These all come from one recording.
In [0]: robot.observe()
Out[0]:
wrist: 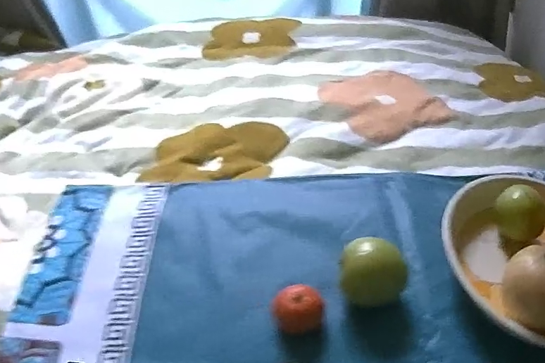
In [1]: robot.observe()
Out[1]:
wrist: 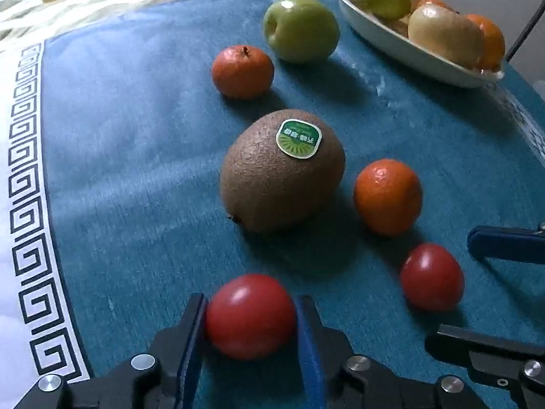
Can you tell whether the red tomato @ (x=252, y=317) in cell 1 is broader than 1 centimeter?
yes

